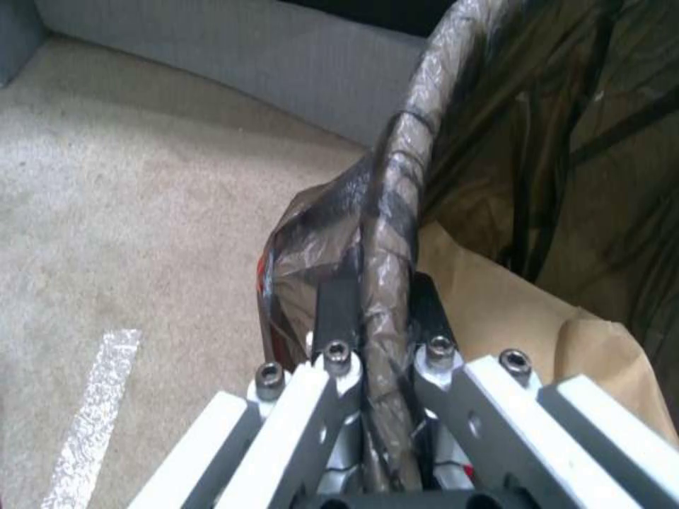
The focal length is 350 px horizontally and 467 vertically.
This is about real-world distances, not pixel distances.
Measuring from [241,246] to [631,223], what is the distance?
0.48m

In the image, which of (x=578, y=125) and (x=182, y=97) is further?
(x=182, y=97)

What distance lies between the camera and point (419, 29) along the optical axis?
514mm

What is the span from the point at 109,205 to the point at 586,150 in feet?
2.00

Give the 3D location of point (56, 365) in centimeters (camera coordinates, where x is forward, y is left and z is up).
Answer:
(43.3, 36.0, -10.3)

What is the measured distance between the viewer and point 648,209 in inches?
8.45

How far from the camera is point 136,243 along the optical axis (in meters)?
0.52

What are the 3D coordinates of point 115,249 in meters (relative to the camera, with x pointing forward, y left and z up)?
(0.510, 0.333, 0.010)

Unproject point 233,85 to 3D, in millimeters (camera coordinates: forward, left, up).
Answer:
(676, 208, 256)

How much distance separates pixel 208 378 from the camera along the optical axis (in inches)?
18.00

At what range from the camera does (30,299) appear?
46.2cm

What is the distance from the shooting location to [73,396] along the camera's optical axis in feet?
1.39

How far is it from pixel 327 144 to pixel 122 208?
0.36m

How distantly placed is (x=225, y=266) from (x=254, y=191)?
118mm

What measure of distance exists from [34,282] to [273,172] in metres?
0.37

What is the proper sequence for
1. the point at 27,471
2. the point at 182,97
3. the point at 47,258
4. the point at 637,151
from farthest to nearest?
the point at 182,97, the point at 47,258, the point at 27,471, the point at 637,151

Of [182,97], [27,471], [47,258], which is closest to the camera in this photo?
[27,471]

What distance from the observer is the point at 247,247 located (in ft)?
1.81

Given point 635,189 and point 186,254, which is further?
point 186,254

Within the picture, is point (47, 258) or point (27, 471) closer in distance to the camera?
point (27, 471)

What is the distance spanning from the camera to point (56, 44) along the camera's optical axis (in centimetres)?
68.7

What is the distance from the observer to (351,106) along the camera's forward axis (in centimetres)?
62.4

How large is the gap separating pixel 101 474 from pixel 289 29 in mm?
541
